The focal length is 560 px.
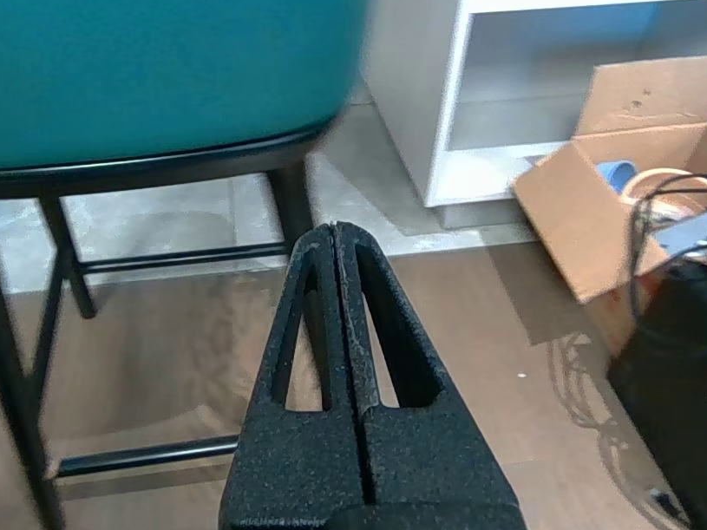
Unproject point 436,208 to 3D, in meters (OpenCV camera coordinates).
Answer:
(0.169, -0.117, 1.192)

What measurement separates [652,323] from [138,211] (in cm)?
97.6

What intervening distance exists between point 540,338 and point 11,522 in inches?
33.71

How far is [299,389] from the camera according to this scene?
856 millimetres

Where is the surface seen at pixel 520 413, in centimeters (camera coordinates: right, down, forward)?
(25.1, 22.7, 88.7)

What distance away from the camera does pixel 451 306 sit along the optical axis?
3.394 feet

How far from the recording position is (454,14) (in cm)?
84.1

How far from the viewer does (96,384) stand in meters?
0.869

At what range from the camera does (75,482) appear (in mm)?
753

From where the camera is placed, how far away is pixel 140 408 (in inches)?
33.20

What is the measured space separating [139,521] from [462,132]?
0.960 meters

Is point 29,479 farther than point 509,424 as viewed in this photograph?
No

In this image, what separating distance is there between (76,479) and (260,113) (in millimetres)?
660

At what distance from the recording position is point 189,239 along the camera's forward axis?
3.699ft

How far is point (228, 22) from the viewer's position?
0.297 meters

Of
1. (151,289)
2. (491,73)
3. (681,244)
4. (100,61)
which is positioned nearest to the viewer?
(100,61)

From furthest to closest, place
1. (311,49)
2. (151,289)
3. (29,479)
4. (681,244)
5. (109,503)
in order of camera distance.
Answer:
1. (151,289)
2. (681,244)
3. (109,503)
4. (29,479)
5. (311,49)

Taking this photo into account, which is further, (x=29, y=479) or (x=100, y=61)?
(x=29, y=479)

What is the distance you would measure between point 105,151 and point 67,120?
0.031 m

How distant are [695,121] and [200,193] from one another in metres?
0.964

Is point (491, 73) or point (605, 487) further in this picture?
point (491, 73)

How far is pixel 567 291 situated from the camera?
107.6cm

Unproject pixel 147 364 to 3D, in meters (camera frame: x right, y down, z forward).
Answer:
(-0.343, 0.167, 0.902)
